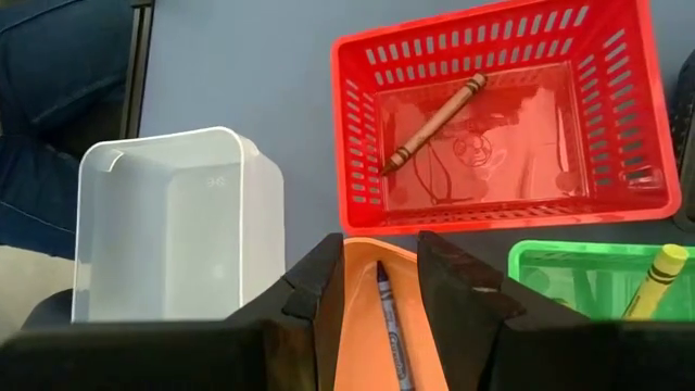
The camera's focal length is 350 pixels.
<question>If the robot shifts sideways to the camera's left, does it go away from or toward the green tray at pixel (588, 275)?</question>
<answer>Away from.</answer>
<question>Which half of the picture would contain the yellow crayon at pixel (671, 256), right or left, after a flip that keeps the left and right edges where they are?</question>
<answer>Right.</answer>
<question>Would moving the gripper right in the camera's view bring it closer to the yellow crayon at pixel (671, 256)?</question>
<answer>Yes.</answer>
